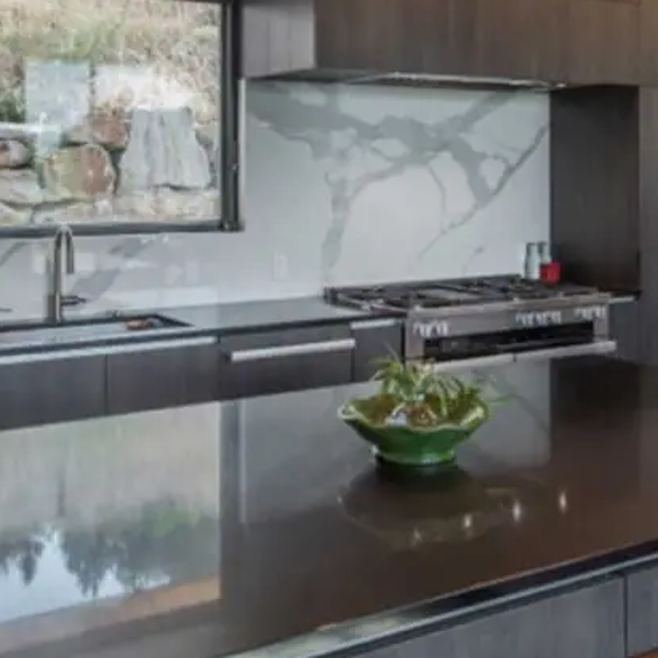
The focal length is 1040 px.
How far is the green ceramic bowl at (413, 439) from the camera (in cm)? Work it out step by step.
Edges: (339, 411), (487, 419)
True size ≈ 26.8 cm
Size in pixels = √((487 - 339)² + (419 - 411)²) = 148 px
Depth = focal length × true size / size in pixels = 1040 × 26.8 / 148 = 188.3 cm
